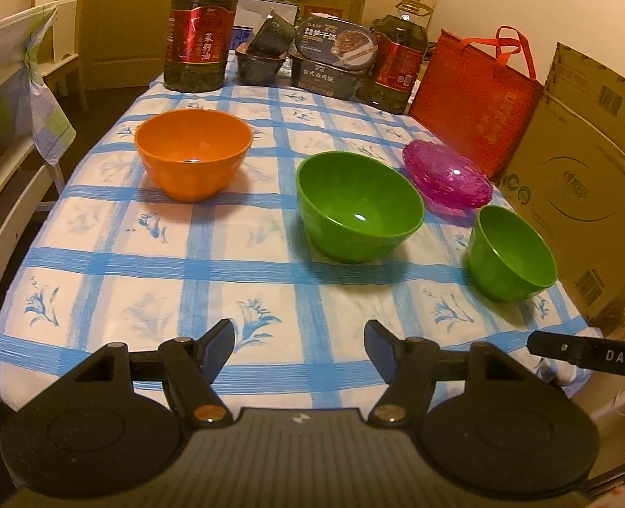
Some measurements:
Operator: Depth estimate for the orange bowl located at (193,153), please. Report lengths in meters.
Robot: Roughly 0.392 m.
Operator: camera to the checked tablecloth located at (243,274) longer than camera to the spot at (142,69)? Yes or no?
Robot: No.
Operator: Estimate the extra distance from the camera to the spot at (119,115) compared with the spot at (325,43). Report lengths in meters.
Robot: Roughly 0.692 m.
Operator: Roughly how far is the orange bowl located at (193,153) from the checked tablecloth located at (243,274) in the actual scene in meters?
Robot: Roughly 0.207 m.
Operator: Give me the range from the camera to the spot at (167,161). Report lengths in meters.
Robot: Roughly 0.279 m.
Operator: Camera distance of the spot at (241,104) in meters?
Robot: Roughly 0.583 m.
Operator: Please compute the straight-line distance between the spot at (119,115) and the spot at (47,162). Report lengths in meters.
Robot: Roughly 0.909 m.
